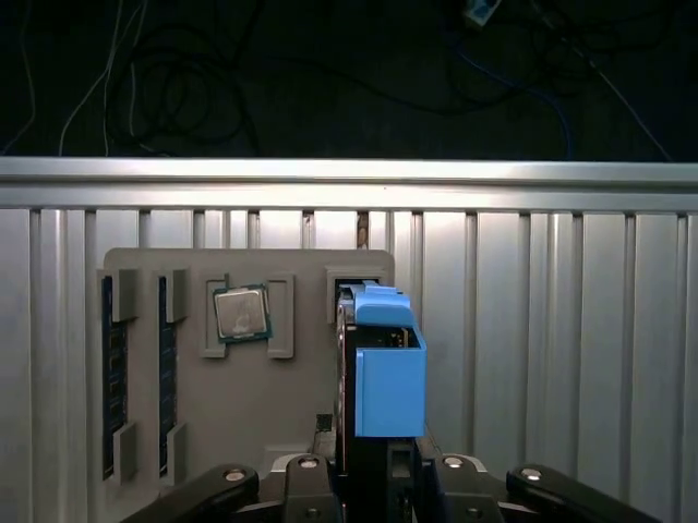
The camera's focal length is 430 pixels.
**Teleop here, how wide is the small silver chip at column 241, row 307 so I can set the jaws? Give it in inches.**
Probably around 1.4 in.

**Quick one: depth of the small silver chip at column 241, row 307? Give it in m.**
0.295 m or so.

